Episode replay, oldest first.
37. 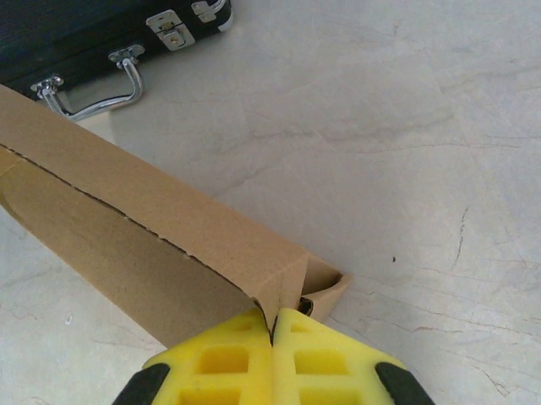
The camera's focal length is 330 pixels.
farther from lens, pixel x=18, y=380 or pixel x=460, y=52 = pixel x=18, y=380
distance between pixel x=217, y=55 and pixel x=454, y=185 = 232 mm
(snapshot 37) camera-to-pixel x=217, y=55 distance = 310 mm
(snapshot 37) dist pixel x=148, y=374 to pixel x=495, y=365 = 223 mm
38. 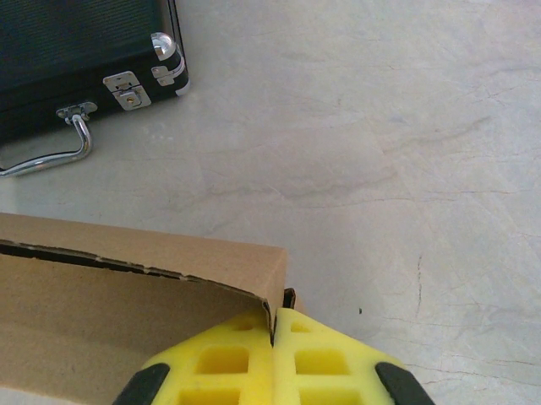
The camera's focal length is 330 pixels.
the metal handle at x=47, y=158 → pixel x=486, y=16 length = 440 mm
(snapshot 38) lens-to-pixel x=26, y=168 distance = 302 mm
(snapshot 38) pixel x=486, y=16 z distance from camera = 322 mm
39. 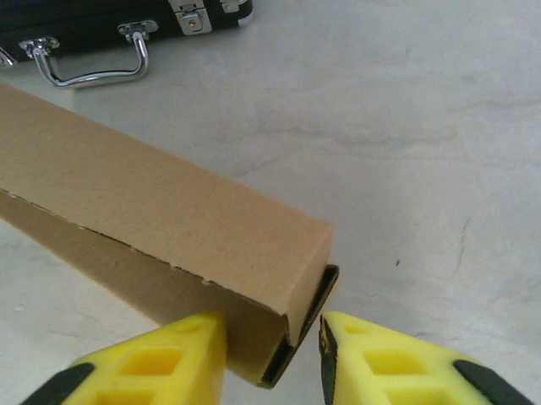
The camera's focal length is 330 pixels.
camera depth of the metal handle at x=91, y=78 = 305 mm
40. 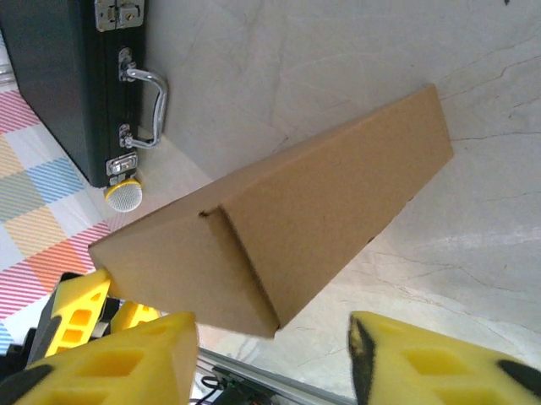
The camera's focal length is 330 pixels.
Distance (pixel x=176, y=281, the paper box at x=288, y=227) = 55 mm
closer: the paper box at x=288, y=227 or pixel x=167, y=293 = the paper box at x=288, y=227
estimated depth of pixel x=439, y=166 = 162 mm
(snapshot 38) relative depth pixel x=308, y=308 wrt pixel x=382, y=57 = -84 mm
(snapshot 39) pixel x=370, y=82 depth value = 278 mm
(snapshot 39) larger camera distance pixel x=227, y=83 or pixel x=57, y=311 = pixel x=227, y=83
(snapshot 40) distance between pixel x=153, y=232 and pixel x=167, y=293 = 38 mm
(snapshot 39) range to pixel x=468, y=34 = 281 mm
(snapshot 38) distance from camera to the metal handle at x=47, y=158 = 301 mm
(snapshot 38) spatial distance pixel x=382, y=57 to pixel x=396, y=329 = 245 mm
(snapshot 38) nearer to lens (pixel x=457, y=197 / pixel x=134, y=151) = pixel x=457, y=197
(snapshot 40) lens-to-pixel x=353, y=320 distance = 88 mm
